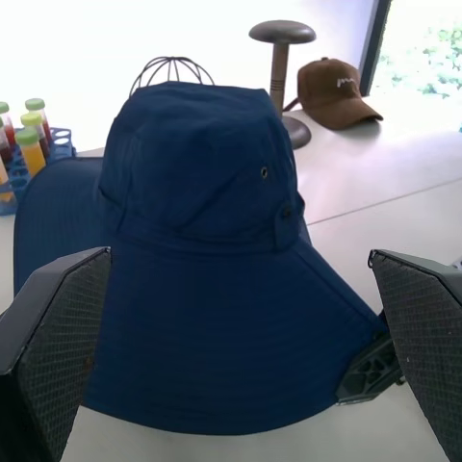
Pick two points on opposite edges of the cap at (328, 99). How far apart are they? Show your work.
Real size ~ 11.7 cm
Opposite edges: (305, 112), (357, 85)
Size in the image = sqrt((357 - 305)**2 + (112 - 85)**2) = 59 px
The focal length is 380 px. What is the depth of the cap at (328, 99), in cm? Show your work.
Distance = focal length * real size / size in the image = 380 * 11.7 / 59 = 75.4 cm
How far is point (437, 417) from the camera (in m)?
0.07
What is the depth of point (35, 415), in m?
0.06
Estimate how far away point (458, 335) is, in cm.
6.9
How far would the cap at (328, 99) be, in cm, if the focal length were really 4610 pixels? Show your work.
Distance = focal length * real size / size in the image = 4610 * 11.7 / 59 = 914.2 cm
